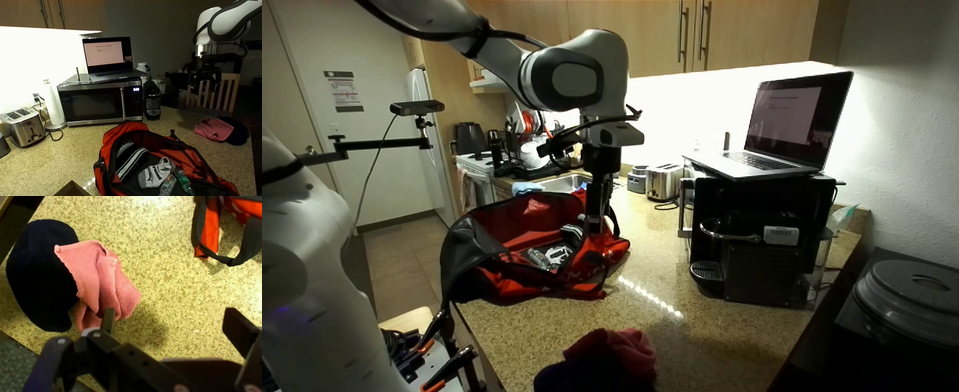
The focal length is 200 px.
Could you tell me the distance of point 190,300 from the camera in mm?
437

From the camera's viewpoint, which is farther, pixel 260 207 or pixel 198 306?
pixel 198 306

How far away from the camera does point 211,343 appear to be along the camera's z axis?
466mm

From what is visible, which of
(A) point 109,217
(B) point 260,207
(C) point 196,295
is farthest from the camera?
(C) point 196,295

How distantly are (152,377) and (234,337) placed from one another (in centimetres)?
9.5

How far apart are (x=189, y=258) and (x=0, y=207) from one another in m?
0.393

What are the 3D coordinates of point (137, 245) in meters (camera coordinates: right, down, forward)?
(0.013, -0.098, 0.406)

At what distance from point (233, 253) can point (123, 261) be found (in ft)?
0.739

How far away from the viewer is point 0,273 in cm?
42.5

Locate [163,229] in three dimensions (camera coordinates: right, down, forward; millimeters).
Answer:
(65, -127, 397)

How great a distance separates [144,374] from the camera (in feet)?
0.256

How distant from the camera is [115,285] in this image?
39.2 cm

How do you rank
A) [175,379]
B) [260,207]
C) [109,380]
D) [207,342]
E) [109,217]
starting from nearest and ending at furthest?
[175,379]
[109,380]
[260,207]
[109,217]
[207,342]

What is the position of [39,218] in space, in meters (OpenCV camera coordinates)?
(-0.180, -0.148, 0.394)

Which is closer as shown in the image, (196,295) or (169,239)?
(169,239)

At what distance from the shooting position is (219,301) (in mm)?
436

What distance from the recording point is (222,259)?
35.6 centimetres

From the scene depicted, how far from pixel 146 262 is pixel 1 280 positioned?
0.311 metres

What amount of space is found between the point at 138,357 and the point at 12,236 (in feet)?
4.817

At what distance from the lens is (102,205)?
1.265 feet

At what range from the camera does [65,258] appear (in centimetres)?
35.0

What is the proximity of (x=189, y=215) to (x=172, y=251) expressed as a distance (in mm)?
73

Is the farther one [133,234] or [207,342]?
[207,342]
